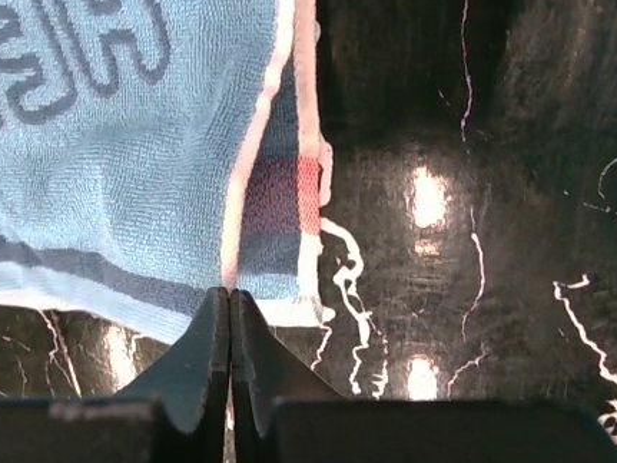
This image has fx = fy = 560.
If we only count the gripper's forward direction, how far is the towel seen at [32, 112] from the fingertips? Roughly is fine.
Close to 8 centimetres.
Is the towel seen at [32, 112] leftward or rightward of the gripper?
I'm going with left.
